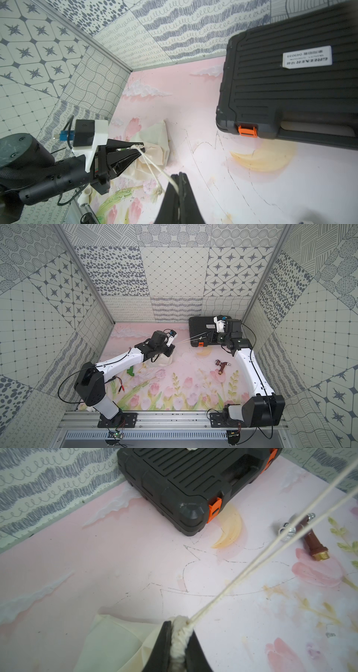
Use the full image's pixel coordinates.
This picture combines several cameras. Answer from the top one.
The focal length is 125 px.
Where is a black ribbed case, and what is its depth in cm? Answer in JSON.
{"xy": [290, 87], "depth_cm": 25.0}
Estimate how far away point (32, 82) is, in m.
0.55
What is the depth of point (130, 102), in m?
0.73
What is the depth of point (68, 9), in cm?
54.9
